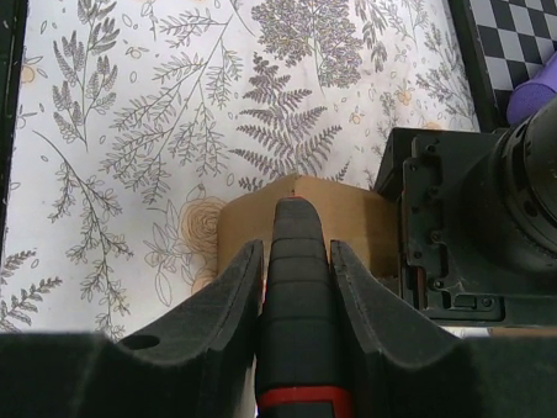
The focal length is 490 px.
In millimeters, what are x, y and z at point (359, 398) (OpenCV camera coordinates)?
(13, 31, 78)

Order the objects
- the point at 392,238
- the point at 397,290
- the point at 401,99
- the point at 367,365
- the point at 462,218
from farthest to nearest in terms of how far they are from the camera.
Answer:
the point at 401,99 → the point at 392,238 → the point at 397,290 → the point at 462,218 → the point at 367,365

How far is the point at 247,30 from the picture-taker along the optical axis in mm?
360

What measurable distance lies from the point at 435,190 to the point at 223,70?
19.1 centimetres

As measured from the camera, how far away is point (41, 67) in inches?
11.13

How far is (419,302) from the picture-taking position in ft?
0.69

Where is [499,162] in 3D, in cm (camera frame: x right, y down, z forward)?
(8.1, -1.7, 17.3)

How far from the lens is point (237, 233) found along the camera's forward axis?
0.947 feet

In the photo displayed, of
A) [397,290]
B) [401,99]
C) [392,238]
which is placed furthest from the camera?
[401,99]

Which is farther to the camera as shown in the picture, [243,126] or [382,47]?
[382,47]

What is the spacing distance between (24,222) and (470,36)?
0.43 metres

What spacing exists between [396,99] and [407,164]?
0.22 meters

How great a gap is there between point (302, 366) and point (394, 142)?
17.1 cm

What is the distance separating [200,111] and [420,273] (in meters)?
0.19

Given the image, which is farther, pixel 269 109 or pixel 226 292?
pixel 269 109

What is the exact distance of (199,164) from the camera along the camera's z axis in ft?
1.05

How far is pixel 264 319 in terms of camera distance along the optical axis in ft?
0.35

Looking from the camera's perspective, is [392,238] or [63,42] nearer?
[392,238]

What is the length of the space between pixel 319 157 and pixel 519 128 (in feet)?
0.69

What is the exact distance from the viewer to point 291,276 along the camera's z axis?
121mm

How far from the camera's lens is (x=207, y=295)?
100 millimetres

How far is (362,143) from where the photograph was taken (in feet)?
1.29

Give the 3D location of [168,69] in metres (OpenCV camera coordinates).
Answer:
(-0.073, -0.093, 0.322)
